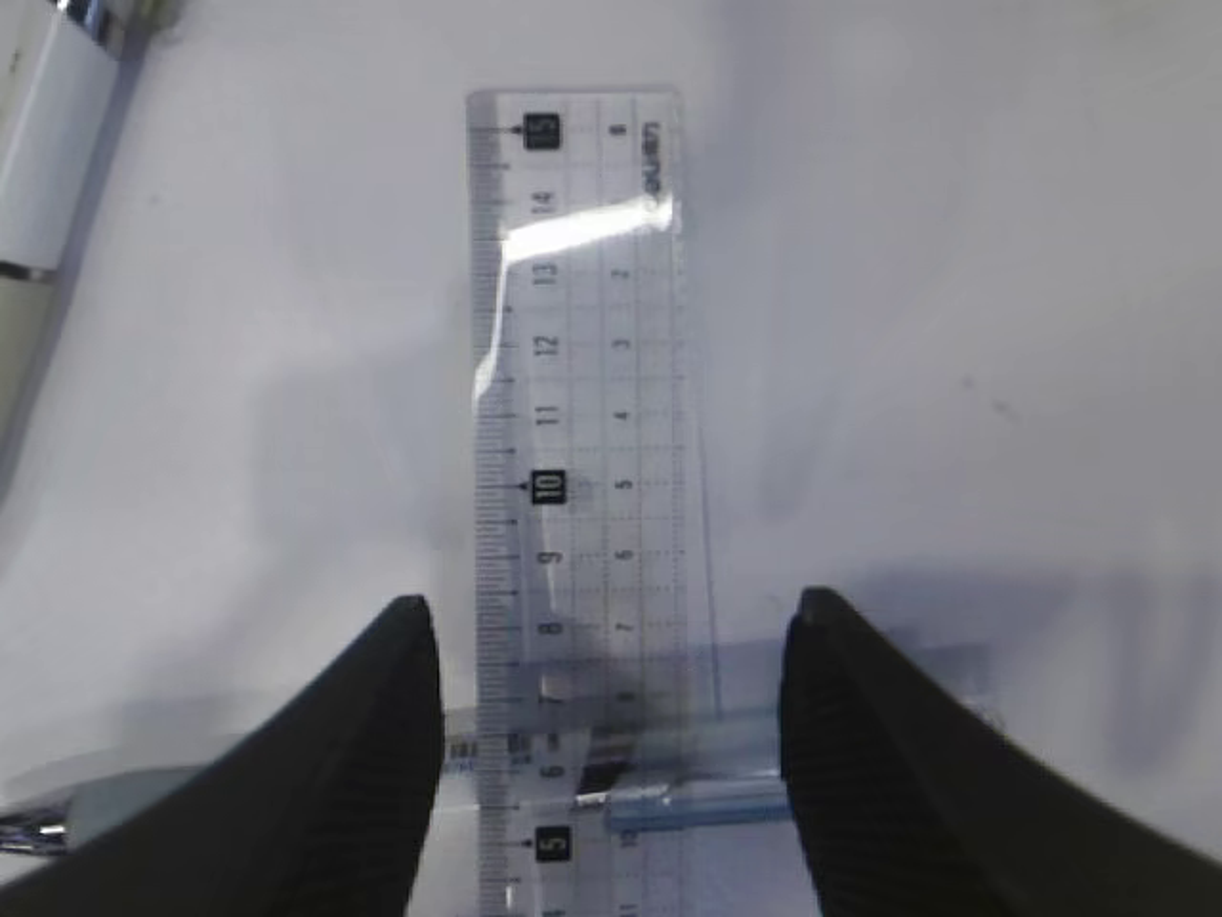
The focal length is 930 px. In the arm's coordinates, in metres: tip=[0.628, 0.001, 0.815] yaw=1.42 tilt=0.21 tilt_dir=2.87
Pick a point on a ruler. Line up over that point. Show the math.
Ruler: pixel (577, 480)
Where the gripper would land: (600, 570)
Gap right in the picture ≈ -0.003 m
Gap up in the picture ≈ 0.013 m
Picture right, in the arm's axes = (cos(yaw), sin(yaw)) = (cos(1.42), sin(1.42)) = (0.150, 0.989)
Picture up, in the arm's axes = (-sin(yaw), cos(yaw)) = (-0.989, 0.150)
Move = gap right · picture right + gap up · picture up = -0.003 · (0.150, 0.989) + 0.013 · (-0.989, 0.150) = (-0.013, -0.001) m
Goal = tip + move = (0.628, 0.001) + (-0.013, -0.001) = (0.615, 0.000) m
Length of the move = √((-0.013)² + (-0.001)²) = 0.013 m
Lined up already (within 0.02 m)? 0.013 < 0.02, so yes
